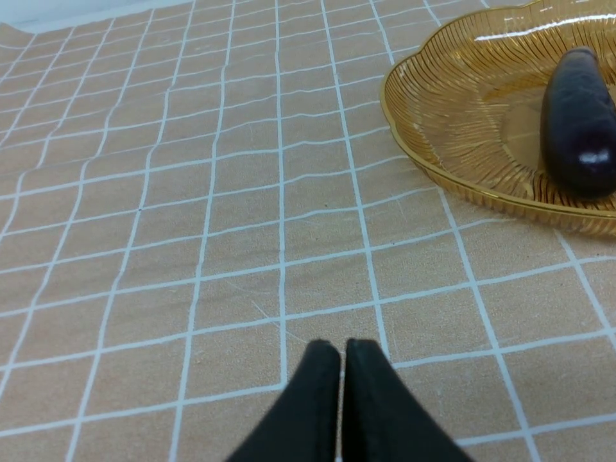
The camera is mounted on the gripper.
depth of pixel [543, 422] - 22.4 cm
pixel [498, 231] distance from viewpoint - 30.3 cm
pixel [502, 319] distance from viewpoint - 26.3 cm
sensor-to-pixel [456, 233] distance - 30.9 cm
pixel [238, 354] distance from viewpoint - 28.0 cm
